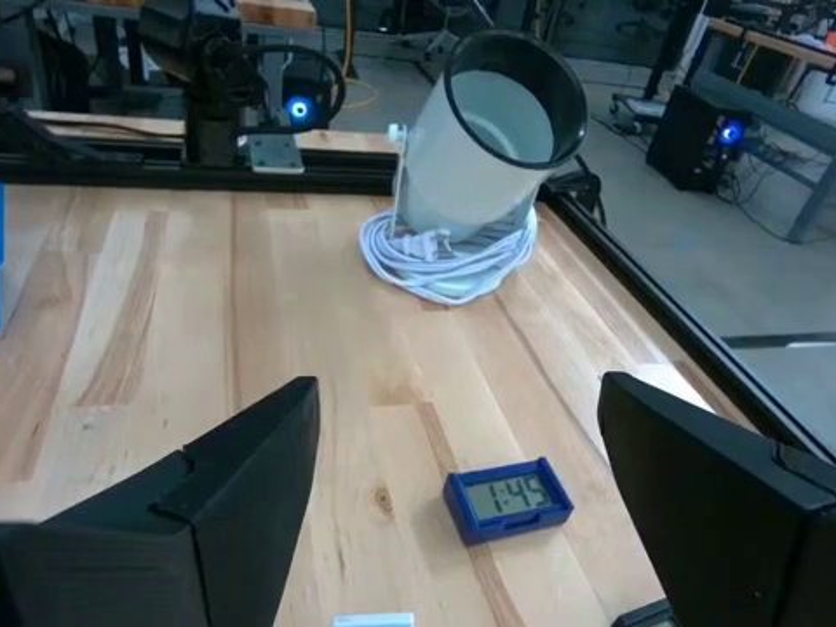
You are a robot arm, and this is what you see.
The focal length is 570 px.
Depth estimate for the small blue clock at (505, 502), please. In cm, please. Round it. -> It's about 30 cm away.
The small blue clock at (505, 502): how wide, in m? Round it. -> Probably around 0.04 m.
